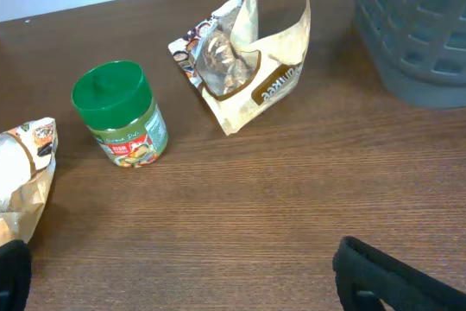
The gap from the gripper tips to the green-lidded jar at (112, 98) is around 169mm.
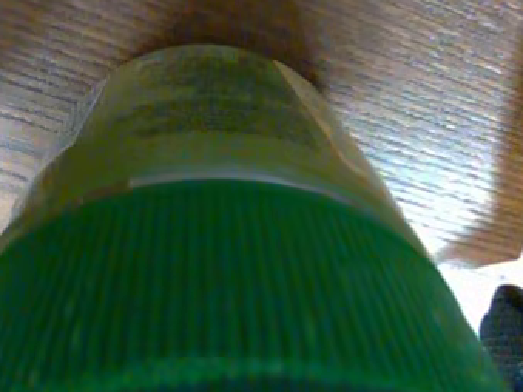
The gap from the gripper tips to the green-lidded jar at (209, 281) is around 51mm.
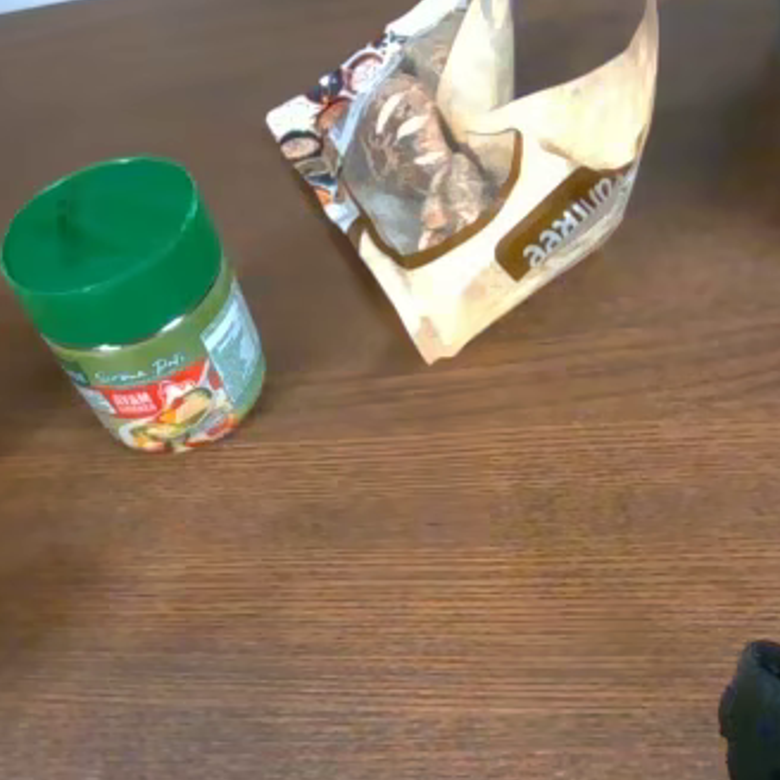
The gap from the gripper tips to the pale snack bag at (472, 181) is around 241mm.
